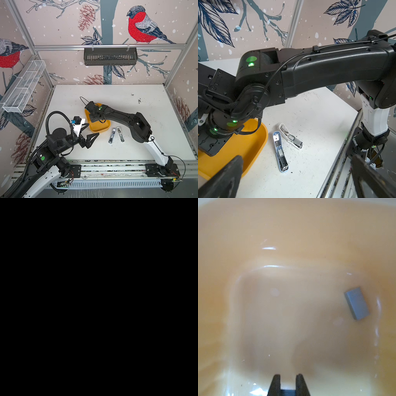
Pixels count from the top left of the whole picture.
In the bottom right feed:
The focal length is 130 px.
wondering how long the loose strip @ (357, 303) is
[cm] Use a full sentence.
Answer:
The real-world length of the loose strip @ (357, 303) comes to approximately 2.7 centimeters.
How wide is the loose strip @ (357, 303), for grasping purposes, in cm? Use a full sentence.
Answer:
Side to side, the width of the loose strip @ (357, 303) is about 1.6 centimeters.
